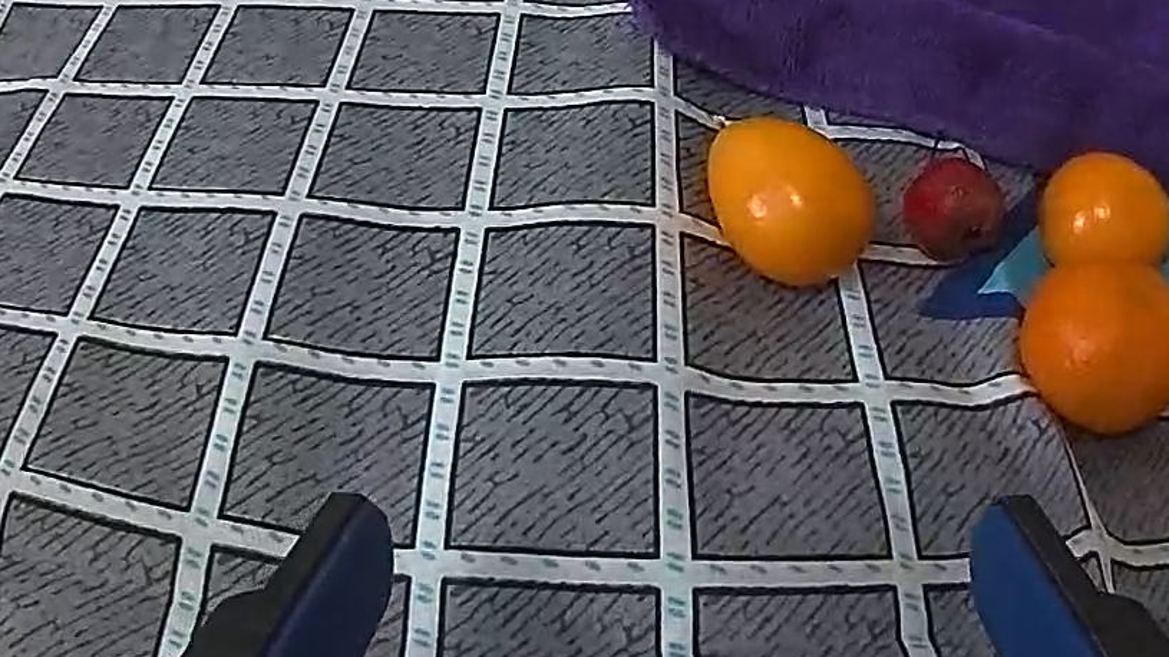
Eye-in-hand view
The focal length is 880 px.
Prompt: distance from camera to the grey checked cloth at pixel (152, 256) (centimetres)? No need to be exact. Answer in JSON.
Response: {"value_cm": 17}

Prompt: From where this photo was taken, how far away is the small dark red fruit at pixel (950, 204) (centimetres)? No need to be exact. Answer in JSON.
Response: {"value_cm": 19}

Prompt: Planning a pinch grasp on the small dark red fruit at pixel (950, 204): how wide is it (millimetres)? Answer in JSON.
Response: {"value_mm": 23}

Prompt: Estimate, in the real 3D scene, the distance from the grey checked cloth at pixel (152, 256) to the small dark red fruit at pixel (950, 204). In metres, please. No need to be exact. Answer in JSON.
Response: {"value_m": 0.18}

